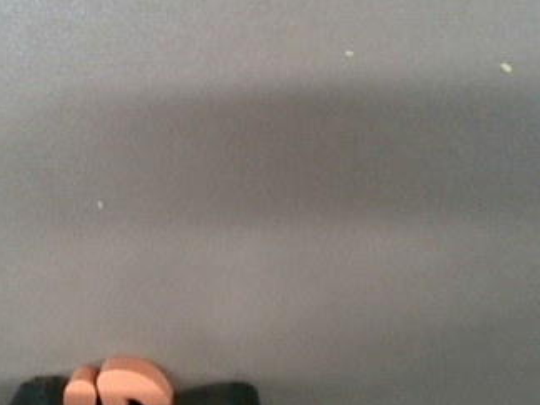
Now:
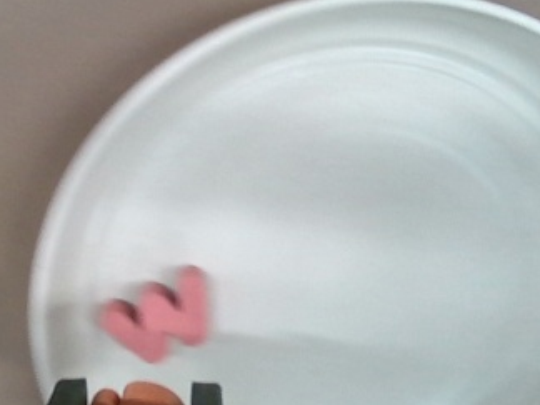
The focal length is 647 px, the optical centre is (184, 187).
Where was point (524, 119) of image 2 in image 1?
out of view
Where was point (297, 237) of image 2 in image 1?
out of view
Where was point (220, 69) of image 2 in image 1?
out of view
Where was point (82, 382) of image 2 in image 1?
on the gripper
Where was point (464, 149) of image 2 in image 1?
out of view
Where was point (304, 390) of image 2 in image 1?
out of view
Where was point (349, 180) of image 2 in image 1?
out of view
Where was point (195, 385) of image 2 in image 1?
on the gripper
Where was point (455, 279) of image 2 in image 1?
out of view
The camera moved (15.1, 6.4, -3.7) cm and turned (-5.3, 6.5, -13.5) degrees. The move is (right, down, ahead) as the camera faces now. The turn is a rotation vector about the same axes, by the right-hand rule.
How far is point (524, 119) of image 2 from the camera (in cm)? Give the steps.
Match in image 1: out of view, so can't triangulate
Depth ≈ 19.1 cm
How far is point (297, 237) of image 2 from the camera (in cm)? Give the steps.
Match in image 1: out of view, so can't triangulate
Depth ≈ 20.8 cm
